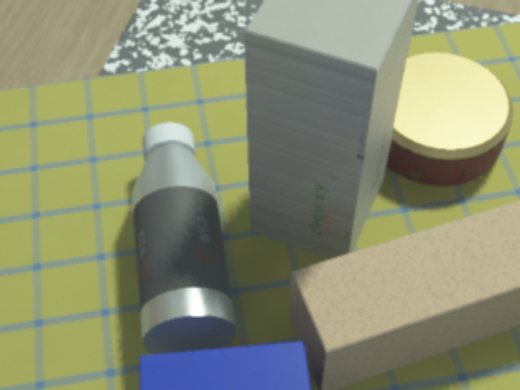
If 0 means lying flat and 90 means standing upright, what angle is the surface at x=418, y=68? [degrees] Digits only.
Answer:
0
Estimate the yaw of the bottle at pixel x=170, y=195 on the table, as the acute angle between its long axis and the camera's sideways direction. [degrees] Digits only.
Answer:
81
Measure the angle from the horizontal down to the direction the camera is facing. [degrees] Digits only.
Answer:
54
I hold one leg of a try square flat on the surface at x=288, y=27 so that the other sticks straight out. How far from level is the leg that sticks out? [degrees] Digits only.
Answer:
90
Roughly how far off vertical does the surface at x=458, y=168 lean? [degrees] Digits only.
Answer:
0
